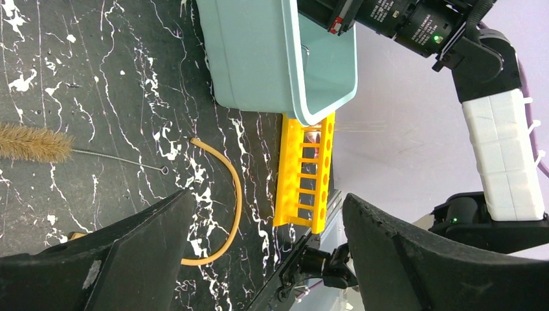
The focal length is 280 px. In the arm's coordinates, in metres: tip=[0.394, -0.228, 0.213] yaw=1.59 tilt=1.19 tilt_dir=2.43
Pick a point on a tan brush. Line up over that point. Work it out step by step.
Tan brush: pixel (33, 144)
Spot straight below the gripper: (80, 165)
Gap right in the picture ≈ -0.035 m
Gap up in the picture ≈ 0.021 m
Picture right, in the arm's axes = (cos(yaw), sin(yaw)) = (cos(1.59), sin(1.59)) = (-0.019, 1.000)
Picture up, in the arm's axes = (-sin(yaw), cos(yaw)) = (-1.000, -0.019)
Move = gap right × picture right + gap up × picture up = -0.035 × (-0.019, 1.000) + 0.021 × (-1.000, -0.019) = (-0.020, -0.035) m
New position = tip + move = (0.394, -0.228) + (-0.020, -0.035) = (0.374, -0.263) m
Length of the move = √((-0.020)² + (-0.035)²) = 0.040 m
Lined up before moving (within 0.02 m)? 0.040 ≥ 0.02, so no
